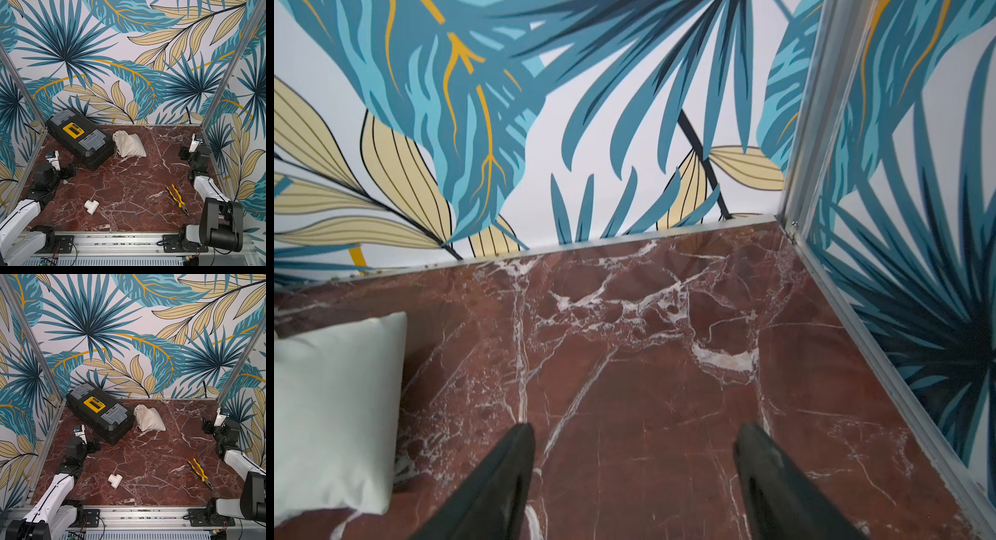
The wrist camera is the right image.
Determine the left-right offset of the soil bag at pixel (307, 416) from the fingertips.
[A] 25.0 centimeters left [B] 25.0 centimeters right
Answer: [A] 25.0 centimeters left
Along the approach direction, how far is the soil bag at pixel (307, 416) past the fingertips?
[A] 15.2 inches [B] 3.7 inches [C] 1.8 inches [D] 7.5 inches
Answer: [B] 3.7 inches
